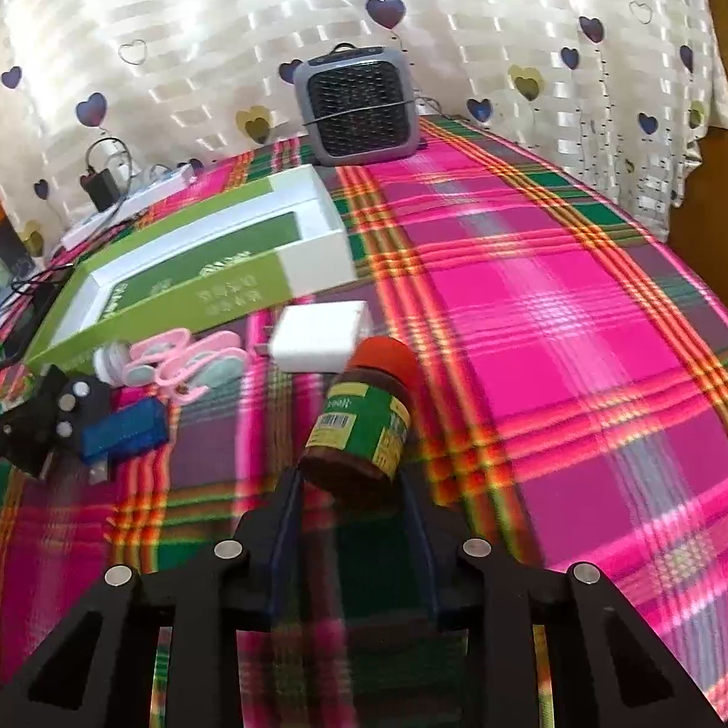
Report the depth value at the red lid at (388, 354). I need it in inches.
5.3
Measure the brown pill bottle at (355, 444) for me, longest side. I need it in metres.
0.063
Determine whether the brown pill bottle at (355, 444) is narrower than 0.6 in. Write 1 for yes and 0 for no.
0
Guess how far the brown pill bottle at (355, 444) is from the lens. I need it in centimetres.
10.7
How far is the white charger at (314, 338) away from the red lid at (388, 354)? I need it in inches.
1.5
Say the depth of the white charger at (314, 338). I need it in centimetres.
15.8
